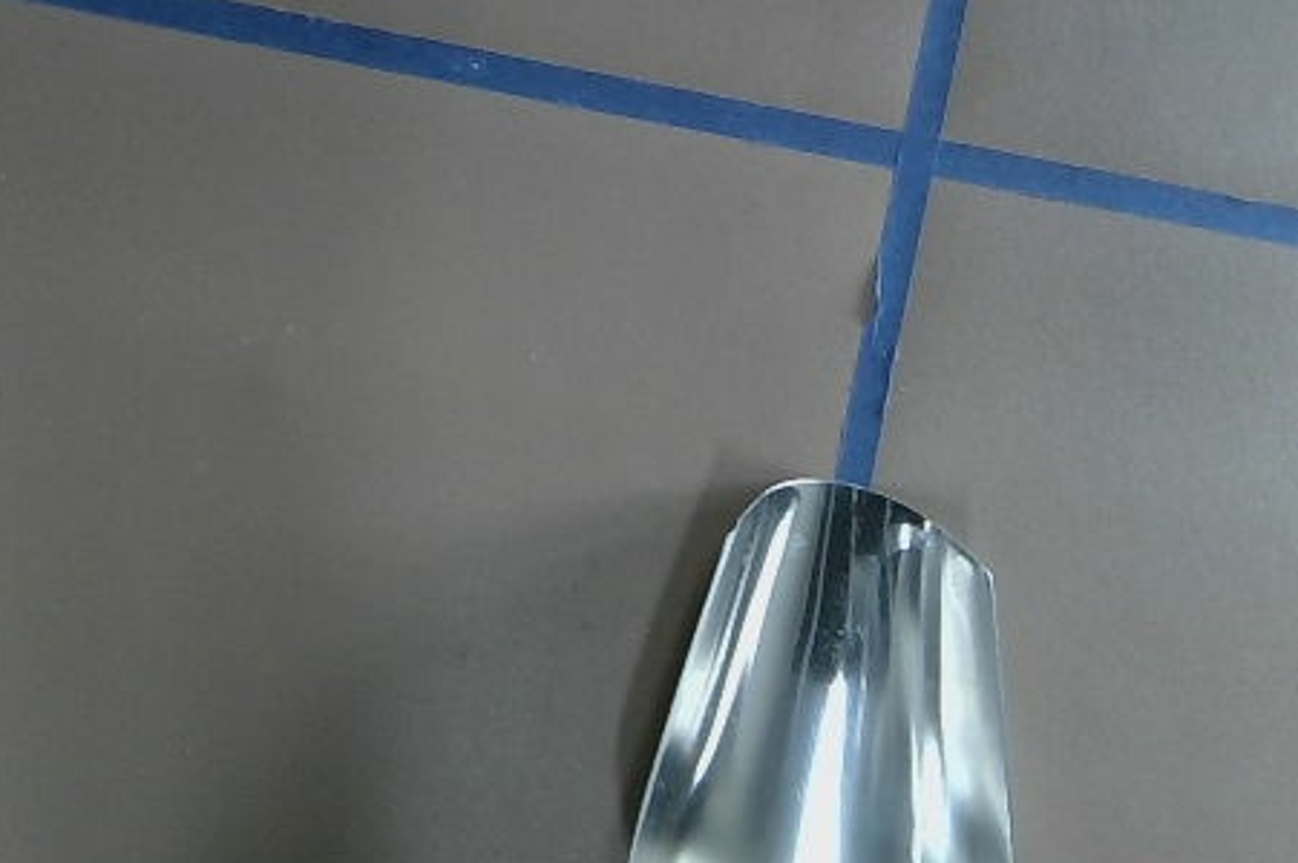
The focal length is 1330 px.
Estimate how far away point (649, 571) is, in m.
0.352
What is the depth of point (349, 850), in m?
0.349
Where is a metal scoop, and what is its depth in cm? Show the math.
Position in the image: (827, 806)
Edges: (669, 723), (1003, 723)
Apparent span = 1003 - 669 = 334 px
Actual span ≈ 8.6 cm
Distance from the camera = focal length × actual span / apparent span = 1330 × 8.6 / 334 = 34.2 cm
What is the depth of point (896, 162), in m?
0.352
